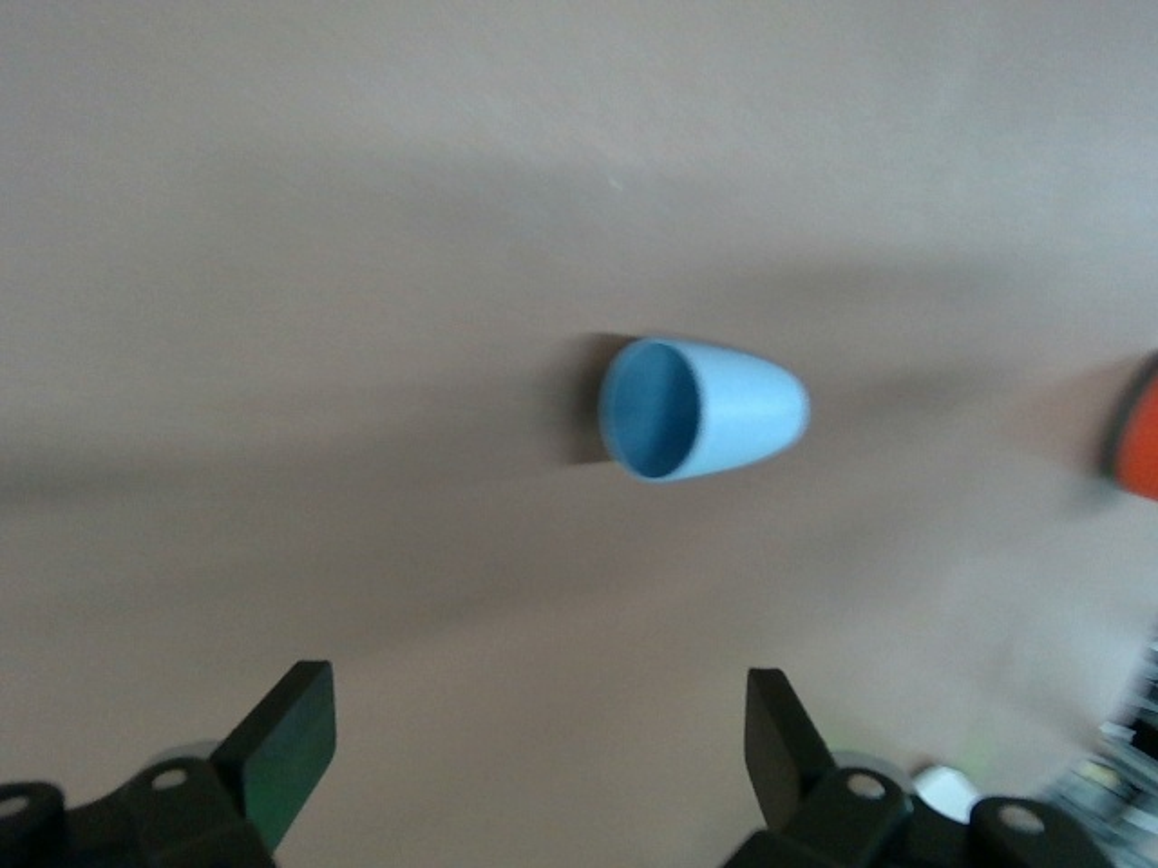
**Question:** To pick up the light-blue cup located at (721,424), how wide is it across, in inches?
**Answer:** 2.7 inches, roughly.

